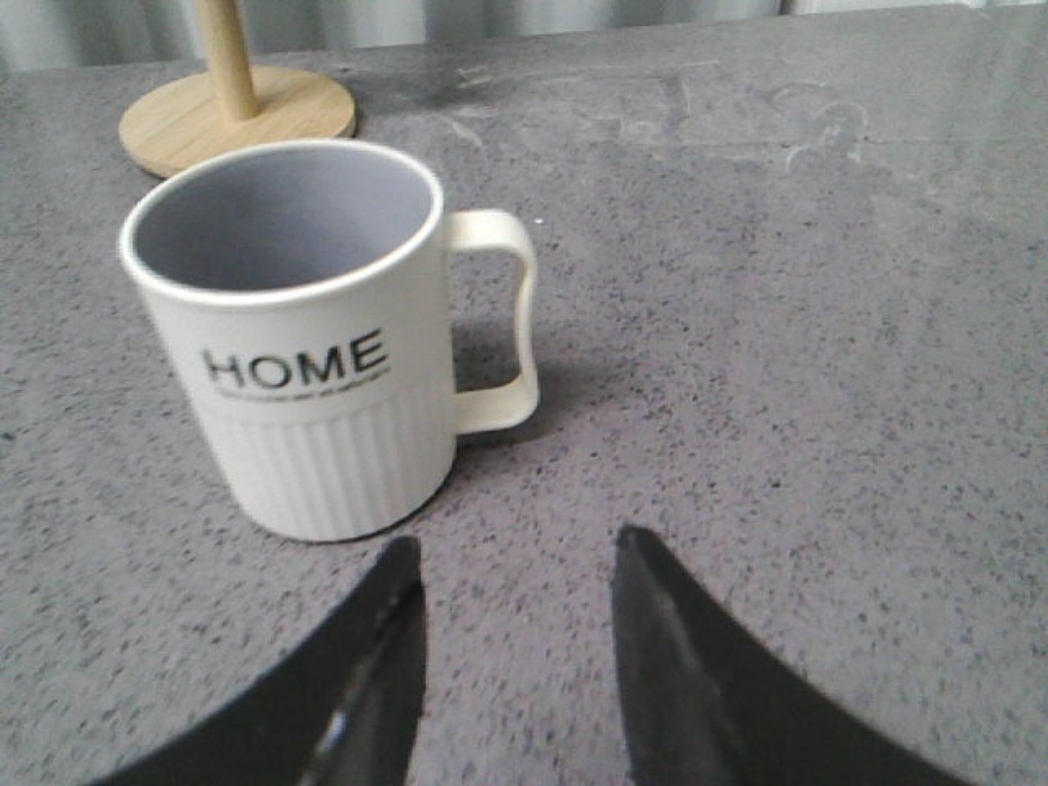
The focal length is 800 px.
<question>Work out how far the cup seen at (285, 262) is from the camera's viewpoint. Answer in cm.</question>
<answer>26.1 cm</answer>
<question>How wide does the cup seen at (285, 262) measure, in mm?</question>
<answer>103 mm</answer>
